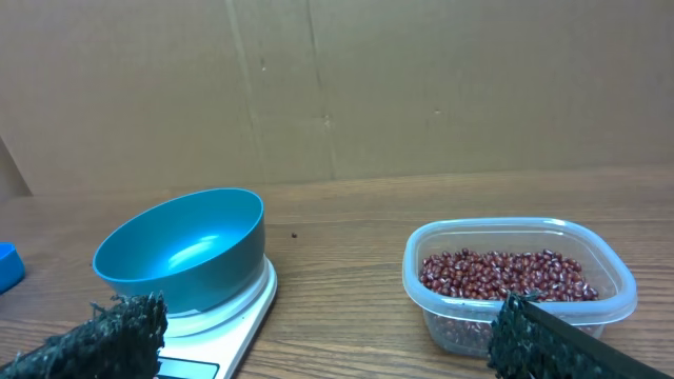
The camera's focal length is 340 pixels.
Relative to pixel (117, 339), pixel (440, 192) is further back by 19 in.
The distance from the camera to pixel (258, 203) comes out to 14 in.
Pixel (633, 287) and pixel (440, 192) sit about 13 in from each other.
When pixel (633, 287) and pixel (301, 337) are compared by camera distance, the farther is pixel (301, 337).
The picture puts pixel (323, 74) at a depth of 23 in.
